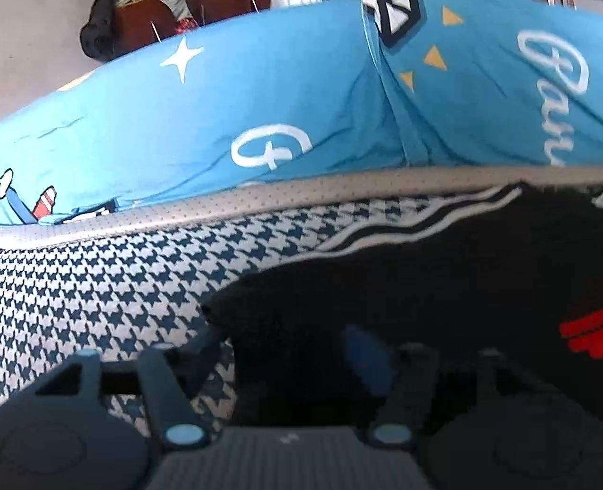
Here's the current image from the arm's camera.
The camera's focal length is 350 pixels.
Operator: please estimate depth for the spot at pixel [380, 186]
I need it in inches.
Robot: 11.3 in
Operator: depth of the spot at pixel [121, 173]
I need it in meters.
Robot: 0.349 m
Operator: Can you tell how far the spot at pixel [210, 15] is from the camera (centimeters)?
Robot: 122.0 cm
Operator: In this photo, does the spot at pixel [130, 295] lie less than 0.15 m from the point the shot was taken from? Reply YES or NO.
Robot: NO
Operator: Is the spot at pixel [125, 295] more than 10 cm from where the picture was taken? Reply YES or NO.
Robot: YES
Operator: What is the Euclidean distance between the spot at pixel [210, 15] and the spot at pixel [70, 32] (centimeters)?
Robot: 64.4 cm
